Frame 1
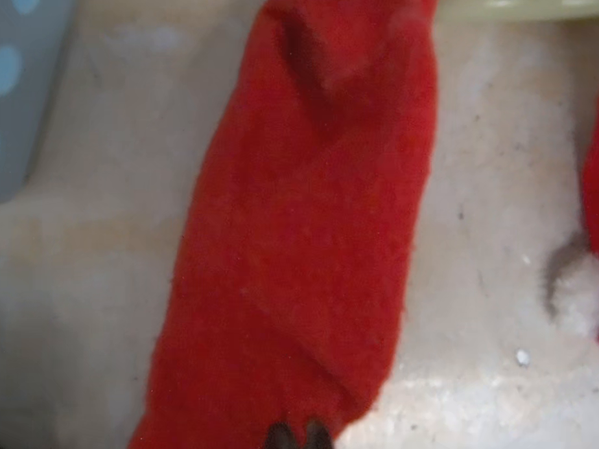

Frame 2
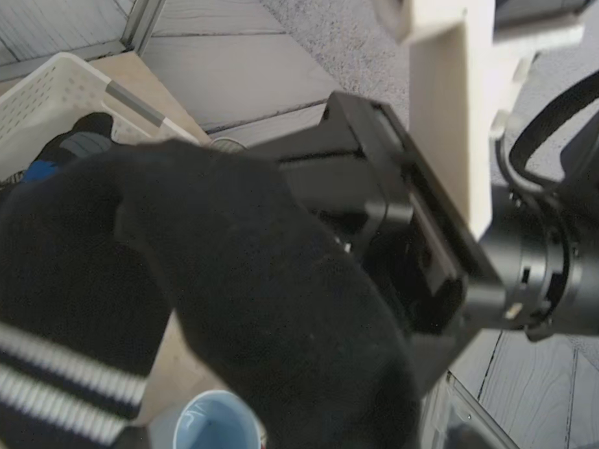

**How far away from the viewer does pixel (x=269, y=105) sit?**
The distance between the lens and pixel (x=269, y=105) is 720 millimetres.

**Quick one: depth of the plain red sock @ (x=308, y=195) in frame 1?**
The z-distance from the camera to the plain red sock @ (x=308, y=195) in frame 1 is 93 millimetres.

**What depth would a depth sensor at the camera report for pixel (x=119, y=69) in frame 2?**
The distance between the lens and pixel (x=119, y=69) in frame 2 is 686 millimetres.

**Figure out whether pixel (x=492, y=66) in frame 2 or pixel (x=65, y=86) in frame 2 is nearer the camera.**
Of pixel (x=65, y=86) in frame 2 and pixel (x=492, y=66) in frame 2, the shallower in depth is pixel (x=492, y=66) in frame 2.

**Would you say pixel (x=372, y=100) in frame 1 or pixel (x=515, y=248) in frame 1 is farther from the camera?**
Out of pixel (x=372, y=100) in frame 1 and pixel (x=515, y=248) in frame 1, the one further from the camera is pixel (x=515, y=248) in frame 1.

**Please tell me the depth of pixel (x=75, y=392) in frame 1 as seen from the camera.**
Pixel (x=75, y=392) in frame 1 has a depth from the camera of 107 millimetres.

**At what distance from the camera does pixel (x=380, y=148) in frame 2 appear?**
Pixel (x=380, y=148) in frame 2 lies at roughly 139 millimetres from the camera.

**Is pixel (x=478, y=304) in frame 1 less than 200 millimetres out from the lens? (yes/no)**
Yes.

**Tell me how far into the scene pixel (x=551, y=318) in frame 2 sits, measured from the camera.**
The image puts pixel (x=551, y=318) in frame 2 at a depth of 162 millimetres.

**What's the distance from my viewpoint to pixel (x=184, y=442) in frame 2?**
The depth at pixel (x=184, y=442) in frame 2 is 466 millimetres.

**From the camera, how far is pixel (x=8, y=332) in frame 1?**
Pixel (x=8, y=332) in frame 1 appears at a camera distance of 104 millimetres.

